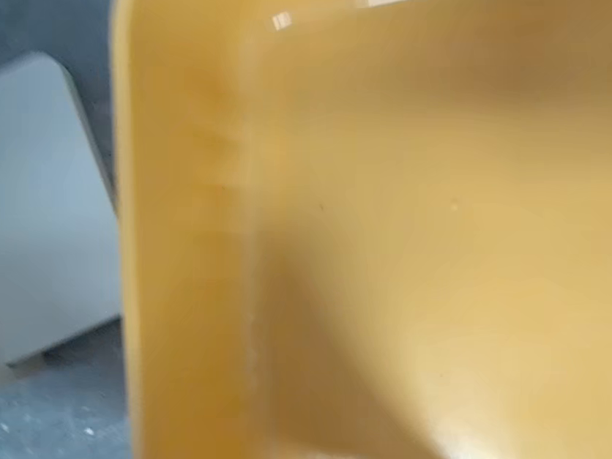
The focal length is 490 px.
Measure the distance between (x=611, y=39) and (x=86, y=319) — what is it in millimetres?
308

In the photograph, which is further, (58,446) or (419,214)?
(58,446)

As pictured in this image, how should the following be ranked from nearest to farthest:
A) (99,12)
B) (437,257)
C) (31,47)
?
(437,257) → (99,12) → (31,47)

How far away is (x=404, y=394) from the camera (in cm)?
23.2

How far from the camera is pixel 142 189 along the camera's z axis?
8.41 inches

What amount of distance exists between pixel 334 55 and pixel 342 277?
3.95 inches

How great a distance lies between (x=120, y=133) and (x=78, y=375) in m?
0.180

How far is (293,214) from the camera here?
0.842ft

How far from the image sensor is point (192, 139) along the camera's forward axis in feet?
0.775

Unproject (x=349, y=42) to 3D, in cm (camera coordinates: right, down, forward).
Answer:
(2.3, -8.2, 24.3)

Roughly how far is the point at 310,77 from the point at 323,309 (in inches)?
4.21

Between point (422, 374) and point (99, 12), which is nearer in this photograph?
point (422, 374)

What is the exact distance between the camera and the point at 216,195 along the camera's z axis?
24.9 centimetres

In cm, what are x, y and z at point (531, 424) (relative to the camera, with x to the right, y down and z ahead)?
(10.4, 8.3, 20.7)

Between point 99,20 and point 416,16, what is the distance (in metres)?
0.187

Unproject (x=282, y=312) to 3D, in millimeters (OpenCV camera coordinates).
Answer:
(-11, 42, 260)

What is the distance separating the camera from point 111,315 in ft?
1.003

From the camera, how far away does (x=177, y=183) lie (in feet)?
0.750

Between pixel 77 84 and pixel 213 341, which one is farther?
pixel 77 84

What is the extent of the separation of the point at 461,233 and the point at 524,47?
7.9cm

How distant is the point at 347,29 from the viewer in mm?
243

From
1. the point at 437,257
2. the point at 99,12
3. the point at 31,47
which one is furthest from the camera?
the point at 31,47

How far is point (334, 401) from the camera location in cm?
24.8
